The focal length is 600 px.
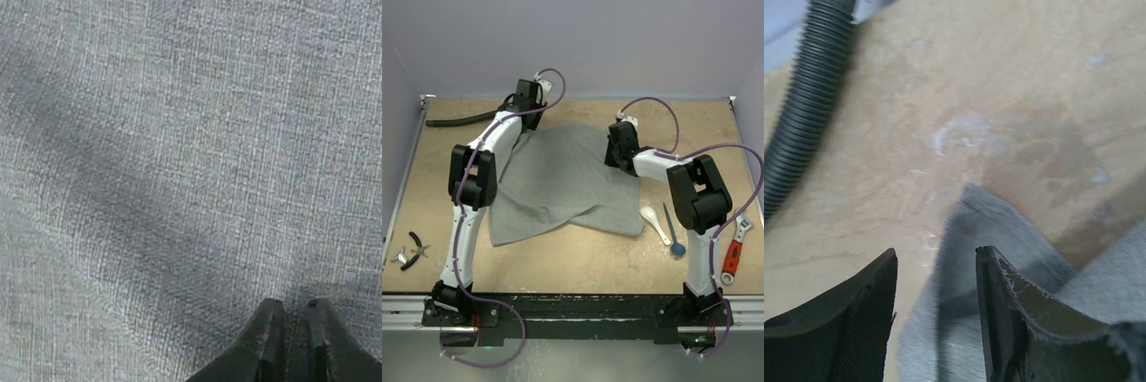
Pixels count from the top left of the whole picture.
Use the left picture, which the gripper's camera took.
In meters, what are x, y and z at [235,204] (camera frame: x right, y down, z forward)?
(0.012, 0.003, 0.155)

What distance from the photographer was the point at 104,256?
0.549 ft

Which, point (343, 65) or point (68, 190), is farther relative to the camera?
point (68, 190)

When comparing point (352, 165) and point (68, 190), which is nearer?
point (352, 165)

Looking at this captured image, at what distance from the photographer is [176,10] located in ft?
0.53

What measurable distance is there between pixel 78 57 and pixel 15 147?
3.1cm

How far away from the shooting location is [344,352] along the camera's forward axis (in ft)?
0.33

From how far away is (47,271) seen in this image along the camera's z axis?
176mm

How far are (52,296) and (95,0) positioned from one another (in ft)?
0.27

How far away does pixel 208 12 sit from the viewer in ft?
0.52

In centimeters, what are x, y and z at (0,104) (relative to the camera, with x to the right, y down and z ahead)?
(-5.1, -2.3, 17.9)

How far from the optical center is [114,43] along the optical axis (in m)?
0.17

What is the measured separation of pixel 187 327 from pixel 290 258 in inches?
1.35

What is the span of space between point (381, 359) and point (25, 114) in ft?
0.38

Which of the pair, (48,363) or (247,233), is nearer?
(247,233)

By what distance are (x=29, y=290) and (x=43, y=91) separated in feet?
0.18

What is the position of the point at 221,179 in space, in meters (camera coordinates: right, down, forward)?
(0.008, -0.003, 0.156)

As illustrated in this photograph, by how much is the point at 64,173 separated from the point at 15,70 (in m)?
0.03

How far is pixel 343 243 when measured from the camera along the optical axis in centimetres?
14.4

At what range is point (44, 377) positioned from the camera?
178mm

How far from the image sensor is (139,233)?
16.5 centimetres
